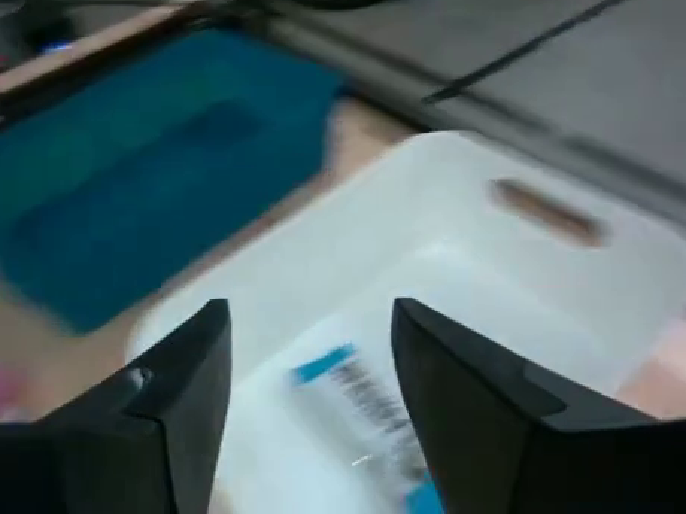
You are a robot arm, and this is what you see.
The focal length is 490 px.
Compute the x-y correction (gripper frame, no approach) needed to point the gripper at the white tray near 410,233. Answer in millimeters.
66 mm right, then 38 mm down
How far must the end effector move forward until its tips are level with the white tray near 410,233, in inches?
Approximately 6.8 in
